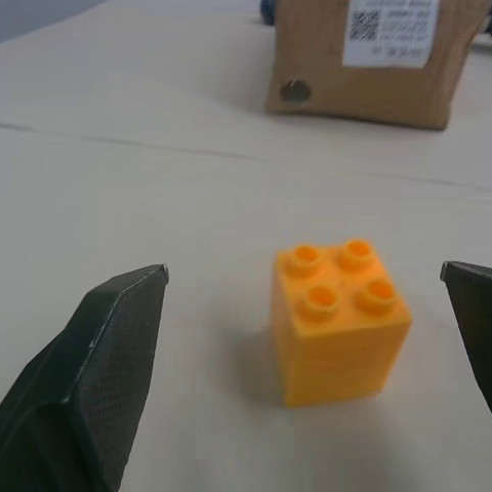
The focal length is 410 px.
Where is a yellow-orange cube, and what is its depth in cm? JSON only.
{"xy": [340, 319], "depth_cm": 10.8}
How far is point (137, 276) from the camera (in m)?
0.09
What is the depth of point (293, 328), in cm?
10.7
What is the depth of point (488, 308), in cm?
8.1
